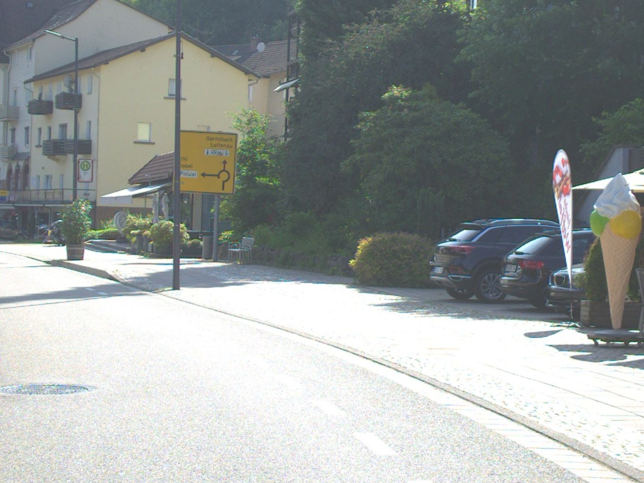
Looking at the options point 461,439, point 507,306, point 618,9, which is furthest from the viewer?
point 618,9

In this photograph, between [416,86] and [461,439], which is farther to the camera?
[416,86]

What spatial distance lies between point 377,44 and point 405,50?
2.54ft

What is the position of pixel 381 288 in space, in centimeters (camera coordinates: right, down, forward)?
(123, 97, 3339)

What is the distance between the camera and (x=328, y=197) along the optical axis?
156 feet

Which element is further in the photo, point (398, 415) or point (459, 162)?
point (459, 162)

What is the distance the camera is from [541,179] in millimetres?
42880

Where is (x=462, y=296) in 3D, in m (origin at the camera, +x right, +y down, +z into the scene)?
(2.75, 1.07, 31.71)

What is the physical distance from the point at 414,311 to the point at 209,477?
17847mm

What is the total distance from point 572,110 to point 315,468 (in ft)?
108

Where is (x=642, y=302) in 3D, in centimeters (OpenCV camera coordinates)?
(465, 88, 2363)

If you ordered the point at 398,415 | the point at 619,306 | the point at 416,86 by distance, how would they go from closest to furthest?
the point at 398,415
the point at 619,306
the point at 416,86

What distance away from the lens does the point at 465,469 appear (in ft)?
30.8

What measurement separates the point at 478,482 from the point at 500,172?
31.3 meters

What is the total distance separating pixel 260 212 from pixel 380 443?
148 feet

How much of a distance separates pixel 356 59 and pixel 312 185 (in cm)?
725

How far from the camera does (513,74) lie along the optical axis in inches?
1625

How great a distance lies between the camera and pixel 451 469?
380 inches

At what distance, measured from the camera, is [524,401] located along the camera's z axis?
1313 centimetres

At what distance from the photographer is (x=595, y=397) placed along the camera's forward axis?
13.5m

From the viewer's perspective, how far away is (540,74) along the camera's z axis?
43.0 metres

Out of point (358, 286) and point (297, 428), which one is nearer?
point (297, 428)

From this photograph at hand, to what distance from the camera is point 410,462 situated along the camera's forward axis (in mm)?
9969
